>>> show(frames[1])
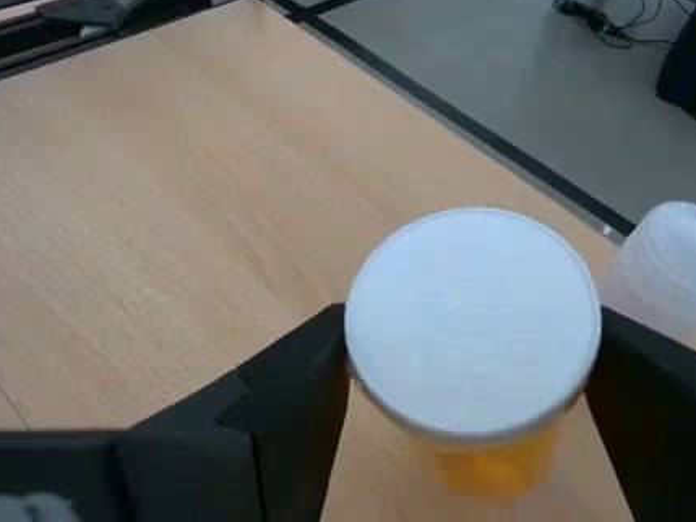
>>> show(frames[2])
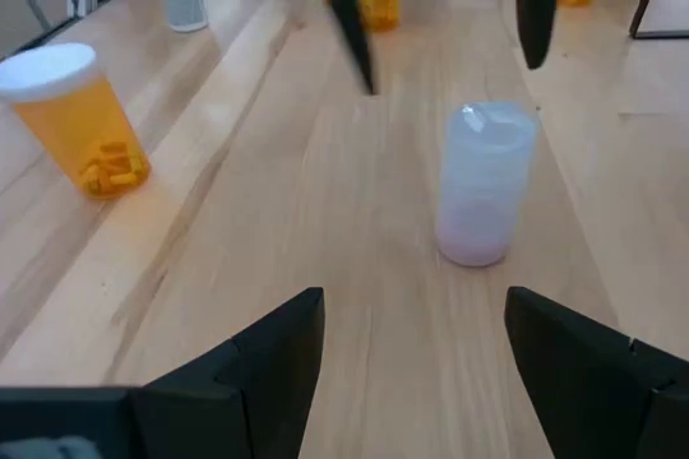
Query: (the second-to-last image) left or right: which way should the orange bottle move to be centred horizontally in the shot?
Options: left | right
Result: left
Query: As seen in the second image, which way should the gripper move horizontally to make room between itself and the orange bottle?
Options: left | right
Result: right
